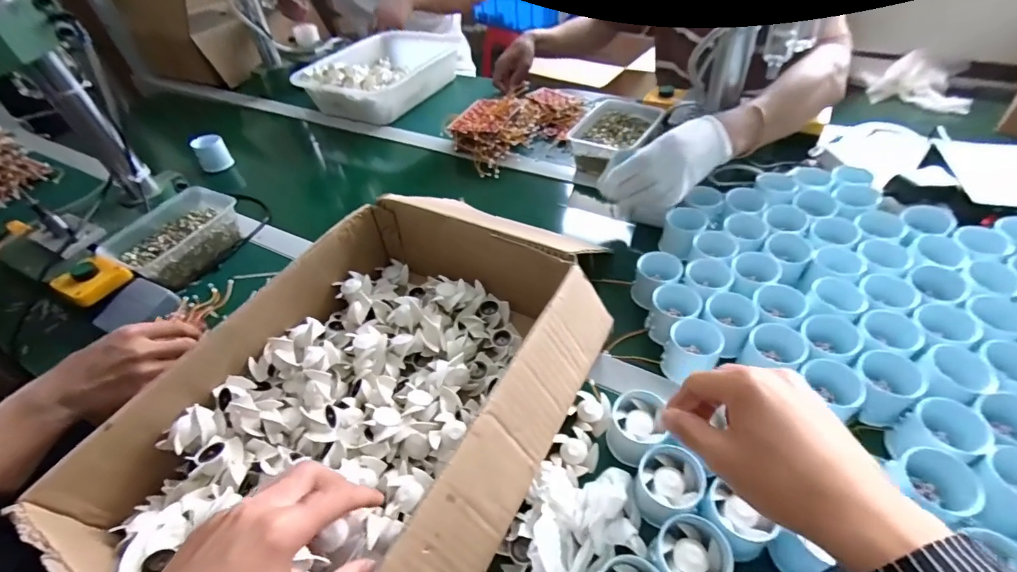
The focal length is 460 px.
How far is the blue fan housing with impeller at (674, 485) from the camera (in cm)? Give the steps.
Opposite edges: (660, 444), (660, 527)
True span ~ 7.0 cm
Span in pixels = 527 - 444 = 83 px
Distance = focal length * true span / span in pixels = 460 * 7.0 / 83 = 38.8 cm
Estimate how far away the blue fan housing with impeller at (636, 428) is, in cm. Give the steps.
Opposite edges: (634, 389), (634, 468)
True span ~ 7.5 cm
Span in pixels = 468 - 389 = 79 px
Distance = focal length * true span / span in pixels = 460 * 7.5 / 79 = 43.7 cm
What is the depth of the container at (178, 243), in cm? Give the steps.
Opposite edges: (132, 269), (236, 199)
True span ~ 18.8 cm
Span in pixels = sqrt((236 - 132)**2 + (269 - 199)**2) = 125 px
Distance = focal length * true span / span in pixels = 460 * 18.8 / 125 = 69.2 cm
